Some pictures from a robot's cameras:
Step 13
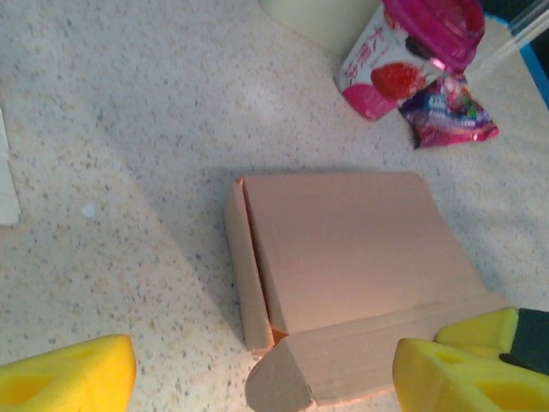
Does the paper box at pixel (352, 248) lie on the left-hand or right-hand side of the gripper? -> right
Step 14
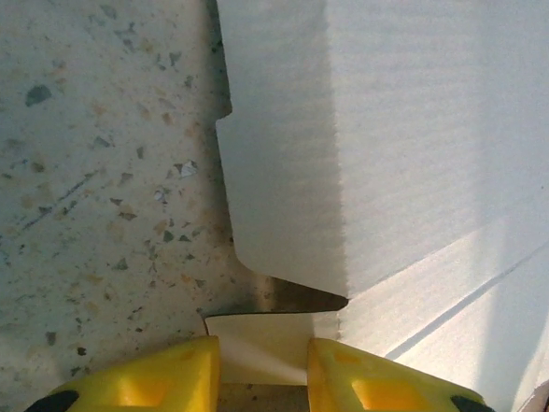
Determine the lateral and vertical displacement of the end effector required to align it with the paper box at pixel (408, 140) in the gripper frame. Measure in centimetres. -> right: 3.7, then up: 5.0
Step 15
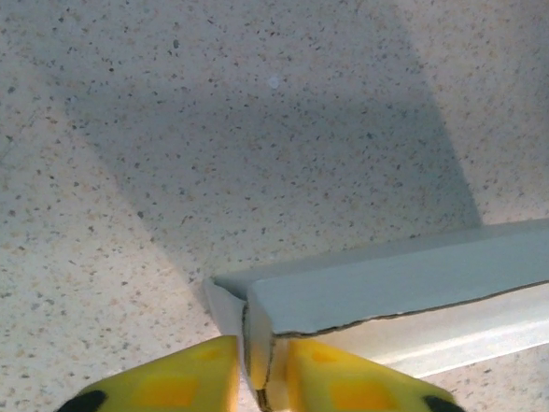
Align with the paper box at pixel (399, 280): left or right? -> right
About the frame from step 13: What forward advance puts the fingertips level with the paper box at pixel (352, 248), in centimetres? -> 12.5
